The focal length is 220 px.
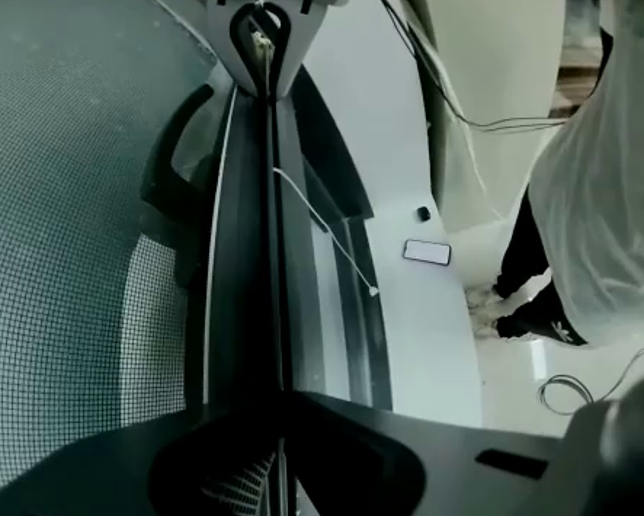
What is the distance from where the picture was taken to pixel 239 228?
0.419 ft

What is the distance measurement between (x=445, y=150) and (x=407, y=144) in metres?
0.128

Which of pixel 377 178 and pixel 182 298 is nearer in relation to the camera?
pixel 182 298

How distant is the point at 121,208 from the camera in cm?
11.0

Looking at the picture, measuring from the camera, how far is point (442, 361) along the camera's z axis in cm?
64.5

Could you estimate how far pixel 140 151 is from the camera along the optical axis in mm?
127

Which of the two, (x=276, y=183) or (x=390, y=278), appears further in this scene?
(x=390, y=278)

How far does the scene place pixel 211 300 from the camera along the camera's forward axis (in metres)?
0.103

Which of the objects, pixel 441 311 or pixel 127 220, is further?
pixel 441 311

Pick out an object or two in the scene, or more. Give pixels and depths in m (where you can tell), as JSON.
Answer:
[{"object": "phone", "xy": [426, 255], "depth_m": 0.784}, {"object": "pale sill", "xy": [435, 345], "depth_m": 0.673}, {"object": "dark handle", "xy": [175, 167], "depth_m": 0.138}, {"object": "white cord", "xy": [326, 226]}]

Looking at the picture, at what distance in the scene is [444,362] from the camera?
64.2 cm

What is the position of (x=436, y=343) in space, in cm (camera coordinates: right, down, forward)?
(38.8, 26.9, 67.3)

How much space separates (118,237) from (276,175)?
0.386 ft

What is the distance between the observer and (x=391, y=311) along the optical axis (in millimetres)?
767

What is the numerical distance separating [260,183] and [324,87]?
18.89 inches

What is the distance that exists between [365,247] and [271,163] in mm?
761

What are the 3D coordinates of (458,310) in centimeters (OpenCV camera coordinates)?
(46.2, 16.0, 69.0)

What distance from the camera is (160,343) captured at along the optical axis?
0.357ft
